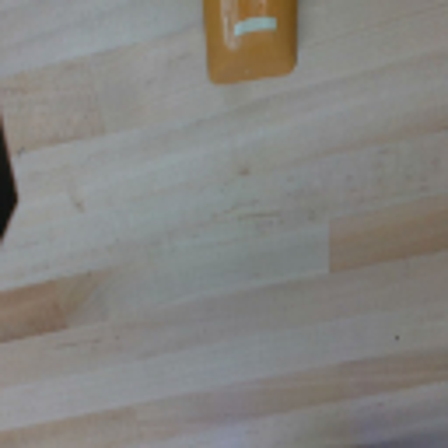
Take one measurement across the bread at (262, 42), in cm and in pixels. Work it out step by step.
True size ~ 4.5 cm
Opposite edges: (208, 42), (295, 42)
Size in the image = 295 - 208 = 87 px
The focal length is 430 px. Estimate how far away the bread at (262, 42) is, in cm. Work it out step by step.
Depth = focal length * true size / size in the image = 430 * 4.5 / 87 = 22.2 cm
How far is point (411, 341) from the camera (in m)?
0.35
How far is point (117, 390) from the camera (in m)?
0.36
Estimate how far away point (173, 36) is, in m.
0.24
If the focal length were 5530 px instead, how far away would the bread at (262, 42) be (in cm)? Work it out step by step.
Depth = focal length * true size / size in the image = 5530 * 4.5 / 87 = 286.0 cm
